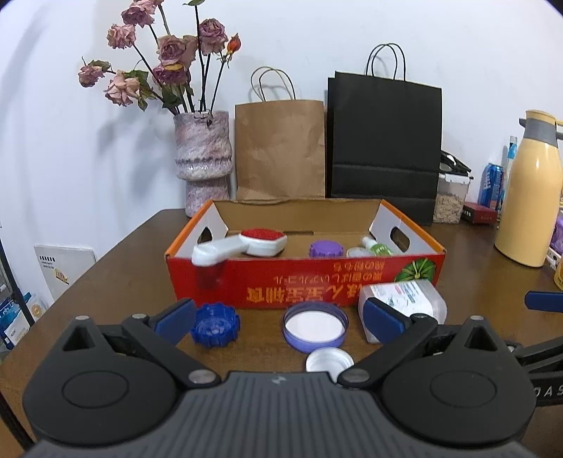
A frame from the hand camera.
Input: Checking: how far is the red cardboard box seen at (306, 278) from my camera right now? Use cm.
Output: 27.6 centimeters.
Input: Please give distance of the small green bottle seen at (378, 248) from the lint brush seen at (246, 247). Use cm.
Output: 19.8 centimeters.
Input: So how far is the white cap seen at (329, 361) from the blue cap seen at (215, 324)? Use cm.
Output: 11.7 centimeters.
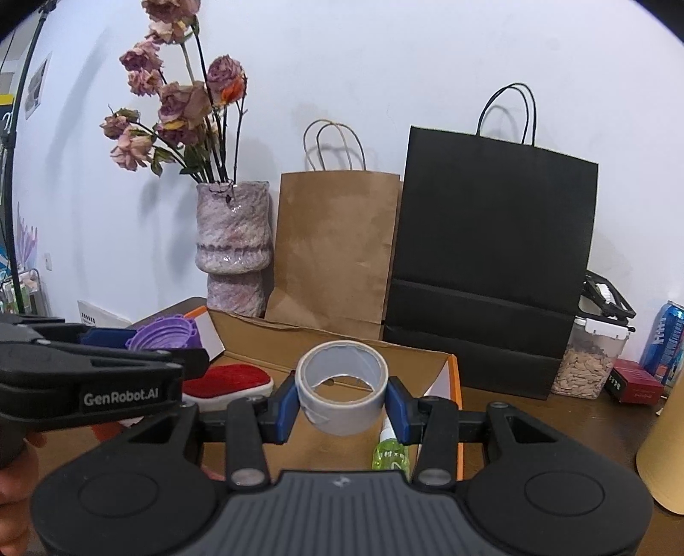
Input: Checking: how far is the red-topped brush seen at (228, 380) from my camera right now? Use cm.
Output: 30.1 centimeters.
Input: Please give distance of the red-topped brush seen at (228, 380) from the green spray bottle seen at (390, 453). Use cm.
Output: 17.2 centimeters.
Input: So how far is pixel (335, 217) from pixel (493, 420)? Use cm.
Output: 41.2 centimeters.
